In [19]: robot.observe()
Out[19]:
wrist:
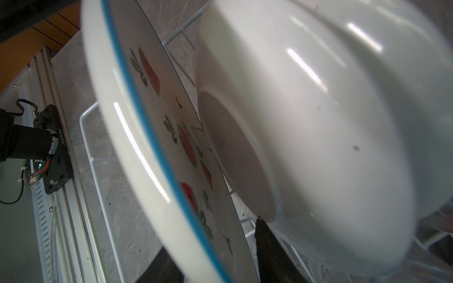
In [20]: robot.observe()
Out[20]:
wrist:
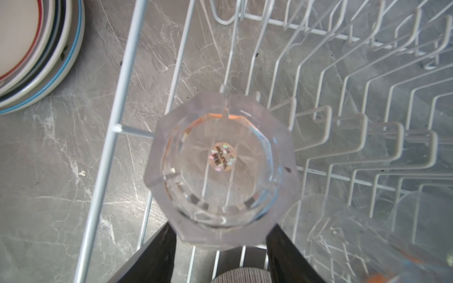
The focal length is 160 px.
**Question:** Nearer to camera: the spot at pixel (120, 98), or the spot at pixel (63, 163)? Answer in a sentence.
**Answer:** The closer one is the spot at pixel (120, 98).

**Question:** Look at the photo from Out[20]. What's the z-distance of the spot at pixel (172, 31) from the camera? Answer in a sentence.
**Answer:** The camera is 0.197 meters from the spot at pixel (172, 31).

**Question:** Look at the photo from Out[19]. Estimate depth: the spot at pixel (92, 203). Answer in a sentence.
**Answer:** Its depth is about 0.304 meters.

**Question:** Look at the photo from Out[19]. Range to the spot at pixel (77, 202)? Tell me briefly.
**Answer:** Close to 0.316 meters.

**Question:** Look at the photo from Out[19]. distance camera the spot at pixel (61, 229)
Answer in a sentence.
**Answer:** That's 0.312 meters.

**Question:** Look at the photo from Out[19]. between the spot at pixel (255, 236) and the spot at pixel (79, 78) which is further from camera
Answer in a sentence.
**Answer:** The spot at pixel (79, 78), it's more distant.

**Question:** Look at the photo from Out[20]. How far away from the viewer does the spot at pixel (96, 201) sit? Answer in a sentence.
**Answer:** It's about 0.075 meters away.

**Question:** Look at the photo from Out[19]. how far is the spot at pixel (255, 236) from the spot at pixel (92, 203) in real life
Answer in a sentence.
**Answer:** They're about 0.348 meters apart.

